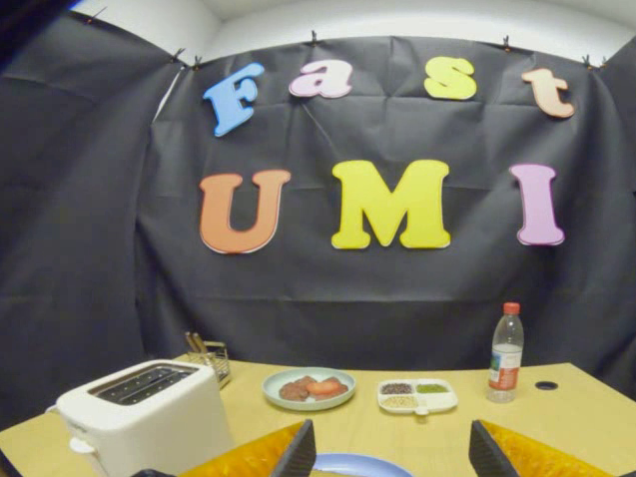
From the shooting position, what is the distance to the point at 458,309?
33.98 inches

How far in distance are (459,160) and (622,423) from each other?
0.944 metres

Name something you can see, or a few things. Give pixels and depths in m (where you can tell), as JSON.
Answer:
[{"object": "small wire rack", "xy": [212, 355]}, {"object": "white toaster", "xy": [144, 417]}, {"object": "red cap", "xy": [511, 309], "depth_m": 0.511}, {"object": "white divided dish", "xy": [416, 395], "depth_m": 0.562}]

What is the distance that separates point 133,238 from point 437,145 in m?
1.128

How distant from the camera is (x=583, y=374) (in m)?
0.500

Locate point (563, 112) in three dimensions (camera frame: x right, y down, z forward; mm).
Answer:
(814, -584, 821)

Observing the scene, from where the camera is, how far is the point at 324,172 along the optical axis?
1038 mm

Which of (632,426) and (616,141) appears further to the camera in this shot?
(616,141)

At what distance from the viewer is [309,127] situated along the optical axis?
42.23 inches

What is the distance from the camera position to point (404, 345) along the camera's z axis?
886 millimetres

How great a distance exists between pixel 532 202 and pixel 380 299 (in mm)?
594

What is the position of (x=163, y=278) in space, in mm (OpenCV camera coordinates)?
(-581, 139, 1074)

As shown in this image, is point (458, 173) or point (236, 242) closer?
point (458, 173)

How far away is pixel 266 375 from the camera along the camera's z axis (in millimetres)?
768

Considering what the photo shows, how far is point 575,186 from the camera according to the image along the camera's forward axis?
0.784m

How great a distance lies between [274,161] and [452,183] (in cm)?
60.0

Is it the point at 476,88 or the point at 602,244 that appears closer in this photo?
the point at 602,244

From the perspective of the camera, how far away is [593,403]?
361 mm
